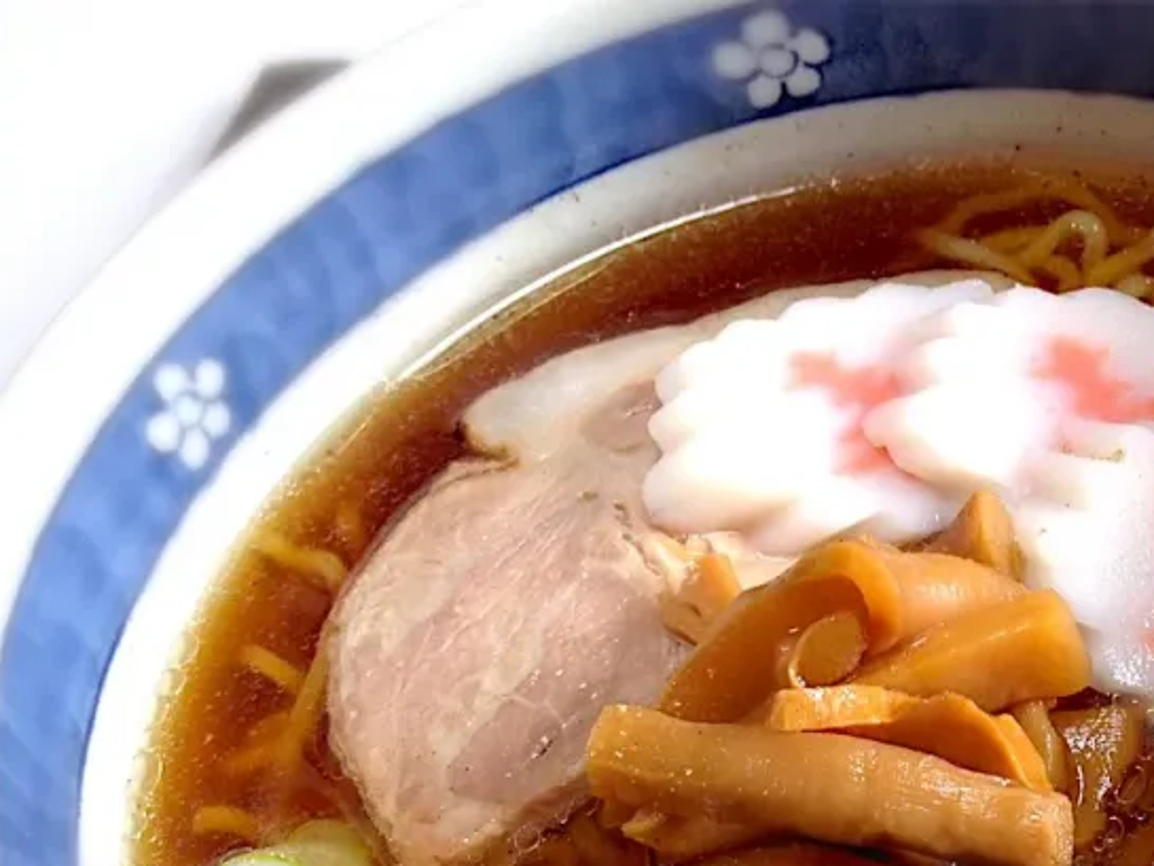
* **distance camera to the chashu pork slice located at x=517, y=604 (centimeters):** 34.8
